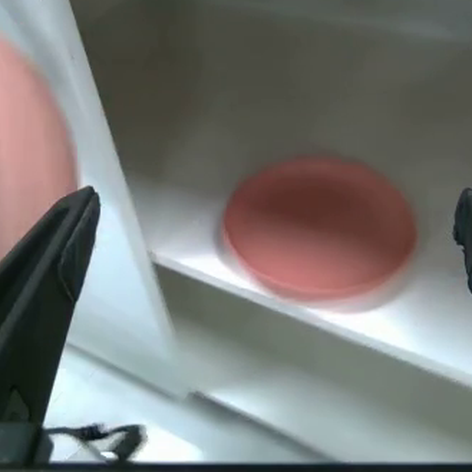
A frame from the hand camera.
How much is the width of the red dish @ (319, 228)?
Answer:
Around 16.0 cm across.
What's the distance from my viewpoint to the red dish @ (319, 228)?
Answer:
Looks like 39.2 cm.
